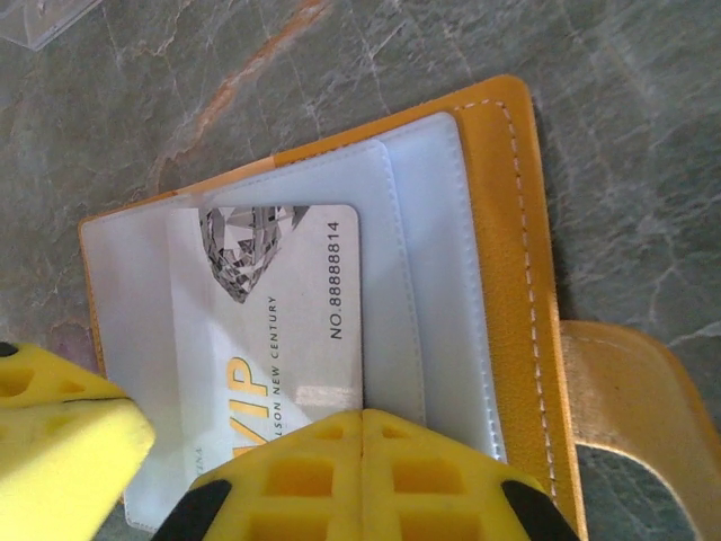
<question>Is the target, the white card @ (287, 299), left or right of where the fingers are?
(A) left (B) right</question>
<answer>A</answer>
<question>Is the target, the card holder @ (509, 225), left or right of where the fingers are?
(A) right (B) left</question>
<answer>A</answer>
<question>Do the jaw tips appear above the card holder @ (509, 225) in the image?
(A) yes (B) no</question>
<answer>B</answer>
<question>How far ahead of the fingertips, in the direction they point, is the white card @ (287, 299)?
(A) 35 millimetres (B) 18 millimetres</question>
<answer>B</answer>
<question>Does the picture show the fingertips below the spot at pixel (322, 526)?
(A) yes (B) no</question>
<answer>B</answer>
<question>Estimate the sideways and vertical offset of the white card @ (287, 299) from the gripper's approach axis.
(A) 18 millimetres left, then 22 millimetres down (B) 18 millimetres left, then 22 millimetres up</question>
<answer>B</answer>
